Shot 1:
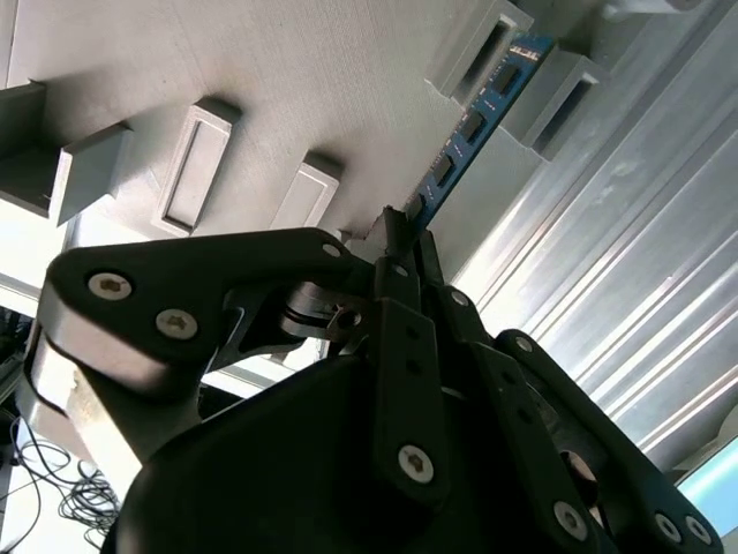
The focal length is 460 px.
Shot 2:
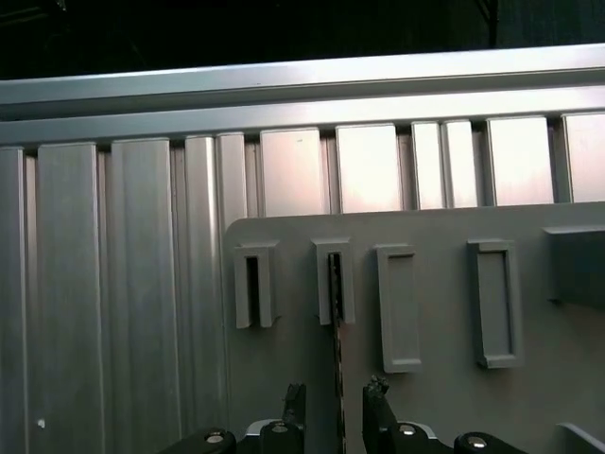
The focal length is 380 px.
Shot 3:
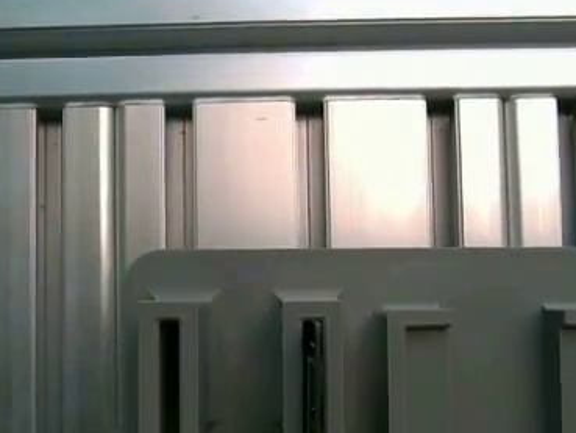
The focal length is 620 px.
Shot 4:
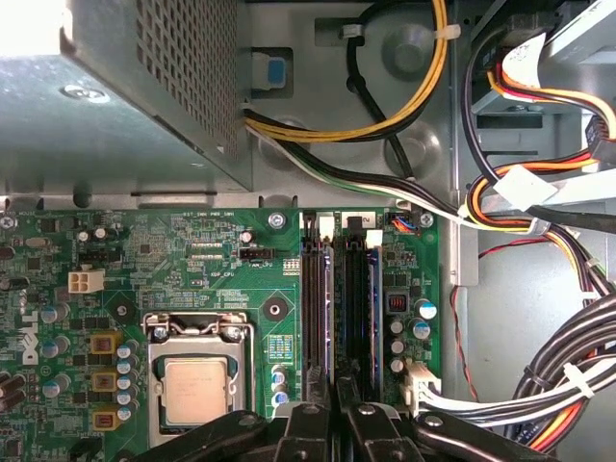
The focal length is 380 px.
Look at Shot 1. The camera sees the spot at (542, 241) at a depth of 22.1 centimeters.
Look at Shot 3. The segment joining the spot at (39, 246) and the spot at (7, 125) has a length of 3.8 centimeters.
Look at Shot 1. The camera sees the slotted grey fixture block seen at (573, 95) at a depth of 16.2 centimeters.
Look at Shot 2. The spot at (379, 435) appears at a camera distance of 11.6 centimeters.
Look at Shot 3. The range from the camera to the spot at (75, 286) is 18.0 centimeters.
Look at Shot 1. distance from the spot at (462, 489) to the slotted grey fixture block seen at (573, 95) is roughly 14.5 centimeters
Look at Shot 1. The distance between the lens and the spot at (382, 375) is 8.0 centimeters.
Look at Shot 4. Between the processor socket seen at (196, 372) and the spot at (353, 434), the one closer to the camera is the spot at (353, 434).
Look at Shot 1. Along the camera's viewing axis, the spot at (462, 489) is 7.4 centimeters out.
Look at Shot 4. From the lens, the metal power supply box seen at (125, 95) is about 6.0 centimeters away.
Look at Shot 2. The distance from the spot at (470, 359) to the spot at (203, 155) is 17.0 centimeters.
